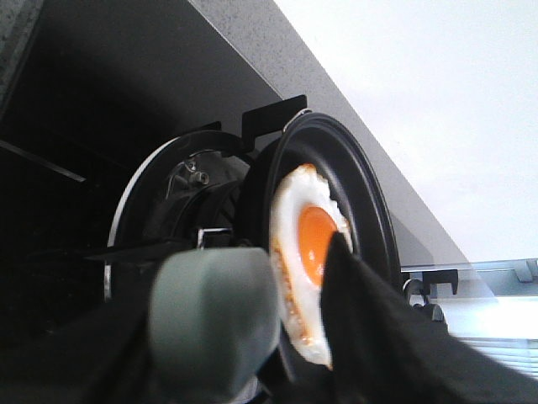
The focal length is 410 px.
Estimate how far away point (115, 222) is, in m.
0.19
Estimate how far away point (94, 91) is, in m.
0.21
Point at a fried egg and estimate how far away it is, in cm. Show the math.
Location: (305, 215)
Edges: (308, 164), (314, 362)
Size in pixels = √((314 − 308)² + (362 − 164)²) = 198 px
Actual size ≈ 10.8 cm
Distance = focal length × actual size / size in pixels = 410 × 10.8 / 198 = 22.4 cm
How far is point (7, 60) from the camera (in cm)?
18.1
